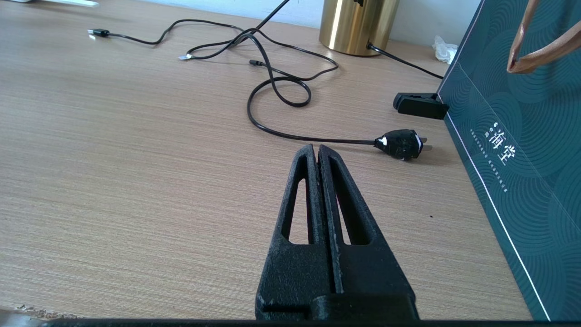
Question: What size is the plug at [400, 142] along its longest edge? [cm] A rough figure will do. Answer in a sentence.
Answer: The physical length of the plug at [400, 142] comes to roughly 5cm.

Question: What gripper opening do I need for the plug at [400, 142]? [cm] A rough figure will do. Answer in a sentence.
Answer: The true width of the plug at [400, 142] is 3cm.

Question: Where along the depth axis is the plug at [400, 142], counting from the camera? [cm] A rough figure will do. Answer in a sentence.
Answer: The plug at [400, 142] has a depth from the camera of 31cm.

